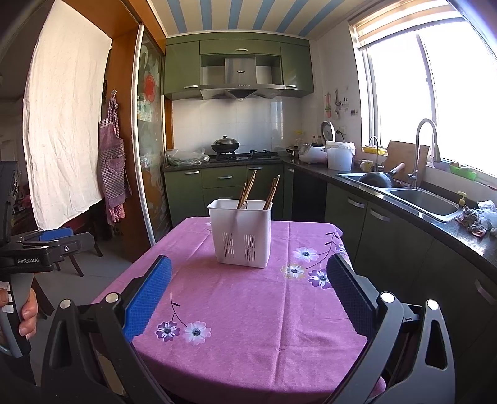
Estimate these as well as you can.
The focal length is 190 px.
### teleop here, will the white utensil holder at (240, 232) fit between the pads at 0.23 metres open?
Yes

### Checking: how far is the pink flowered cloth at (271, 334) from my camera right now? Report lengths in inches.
10.8 inches

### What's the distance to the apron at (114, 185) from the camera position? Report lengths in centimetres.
121.6 centimetres

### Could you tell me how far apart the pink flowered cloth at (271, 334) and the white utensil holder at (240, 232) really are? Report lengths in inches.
9.2 inches

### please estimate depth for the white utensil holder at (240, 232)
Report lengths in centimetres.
43.5 centimetres

